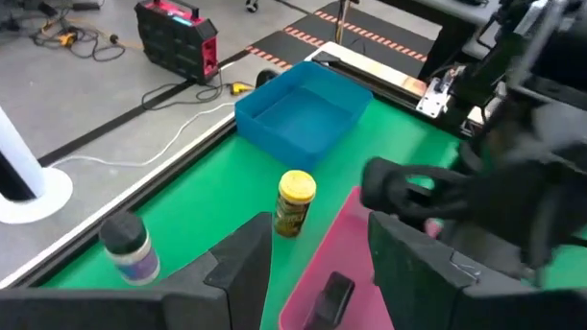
**The spot at pixel [409, 191] is how far from the camera? Roughly is fine.**
30 centimeters.

**The spot at pixel [78, 210] is how far from the camera? Roughly is fine.**
138 centimeters.

**The spot at pixel [564, 194] is how far from the camera? Roughly is fine.**
17 centimeters.

**The spot at pixel [76, 77] is how far from the camera? Roughly is fine.**
198 centimeters.

**The spot at pixel [153, 57] is how far from the camera? Roughly is fine.**
215 centimeters.

**The spot at pixel [427, 250] is how far from the camera? Roughly is fine.**
7 centimeters.

**What depth would a depth sensor at the camera report for the spot at pixel [289, 216]? Roughly is fine.**
44 centimeters.

**What's the straight distance from the spot at pixel [564, 194] over to the spot at pixel [78, 210]? Roughly is fine.**
166 centimeters.

